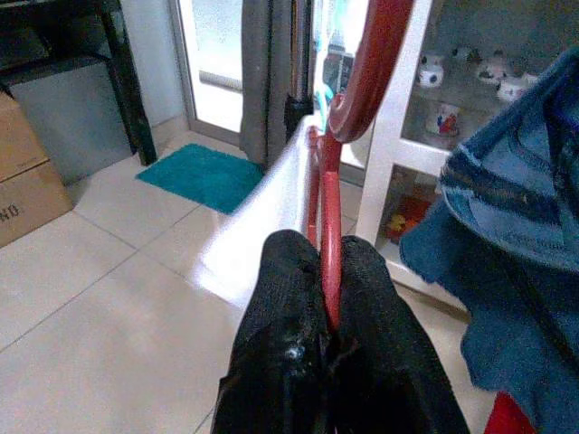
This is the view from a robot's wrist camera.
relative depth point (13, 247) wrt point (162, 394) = 14 inches
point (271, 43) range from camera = 45 inches
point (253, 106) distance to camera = 52 inches
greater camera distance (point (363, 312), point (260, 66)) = point (260, 66)
